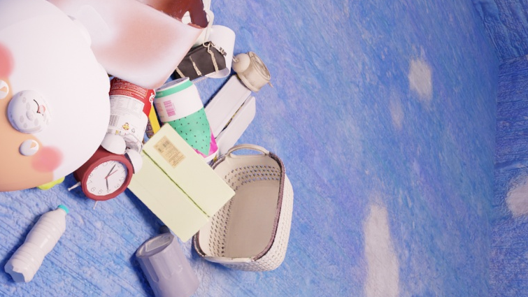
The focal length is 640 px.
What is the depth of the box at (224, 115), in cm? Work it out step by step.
Edges: (244, 86), (205, 159)
Physical size ~ 18.4 cm
Size in the image = sqrt((244 - 205)**2 + (159 - 86)**2) = 83 px
Distance = focal length * physical size / size in the image = 640 * 18.4 / 83 = 141.9 cm
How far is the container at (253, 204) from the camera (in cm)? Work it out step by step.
Edges: (244, 143), (244, 271)
Physical size ~ 26.0 cm
Size in the image = 271 - 143 = 128 px
Distance = focal length * physical size / size in the image = 640 * 26.0 / 128 = 130.0 cm
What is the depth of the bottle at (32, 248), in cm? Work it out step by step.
Edges: (65, 206), (12, 279)
Physical size ~ 13.9 cm
Size in the image = sqrt((65 - 12)**2 + (279 - 206)**2) = 90 px
Distance = focal length * physical size / size in the image = 640 * 13.9 / 90 = 98.8 cm
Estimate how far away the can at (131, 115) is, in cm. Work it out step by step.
Edges: (132, 83), (120, 153)
Physical size ~ 12.6 cm
Size in the image = sqrt((132 - 120)**2 + (153 - 83)**2) = 71 px
Distance = focal length * physical size / size in the image = 640 * 12.6 / 71 = 113.6 cm
